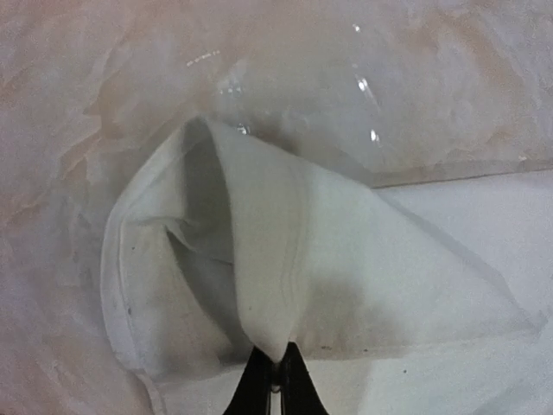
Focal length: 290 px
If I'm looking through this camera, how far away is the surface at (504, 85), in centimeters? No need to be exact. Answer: 11
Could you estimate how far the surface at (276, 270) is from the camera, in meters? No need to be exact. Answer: 0.10
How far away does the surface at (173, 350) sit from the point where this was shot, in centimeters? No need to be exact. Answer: 11
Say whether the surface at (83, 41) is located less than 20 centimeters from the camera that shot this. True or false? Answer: True.
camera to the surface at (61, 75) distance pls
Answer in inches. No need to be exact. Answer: 3
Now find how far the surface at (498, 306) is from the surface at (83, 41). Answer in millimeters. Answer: 234
